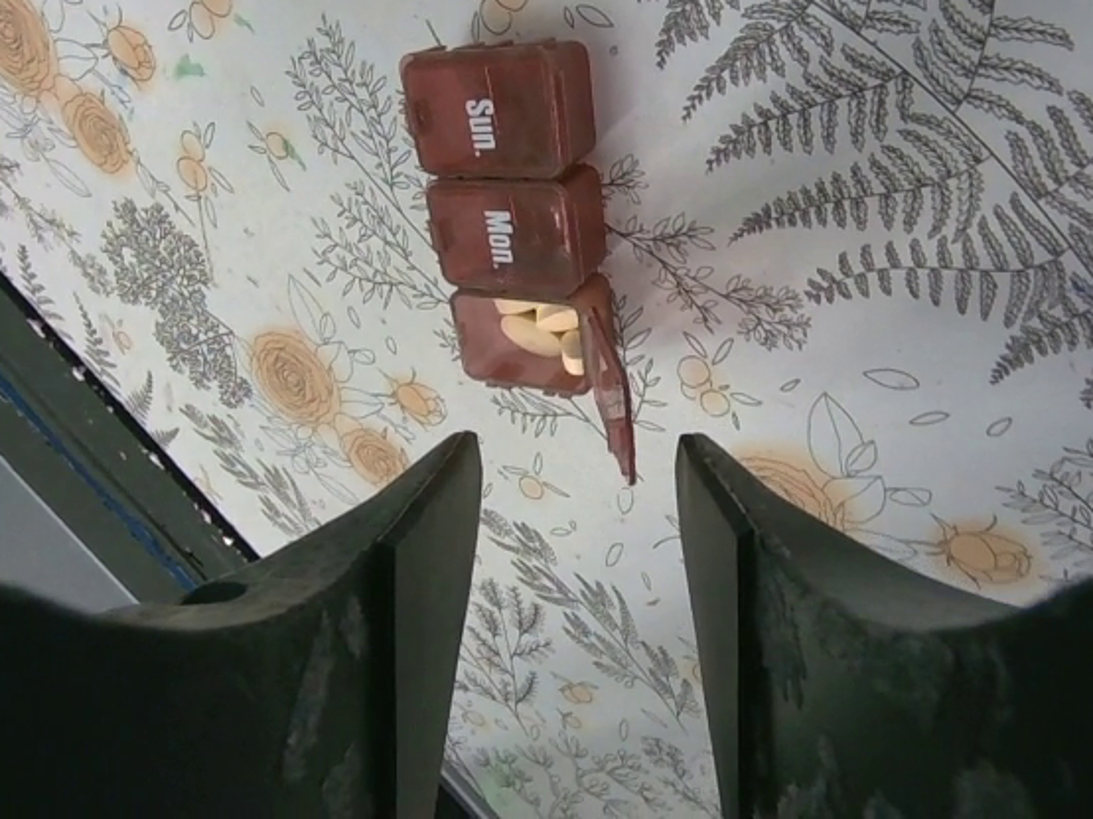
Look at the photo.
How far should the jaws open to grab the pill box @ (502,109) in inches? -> about 1 inch
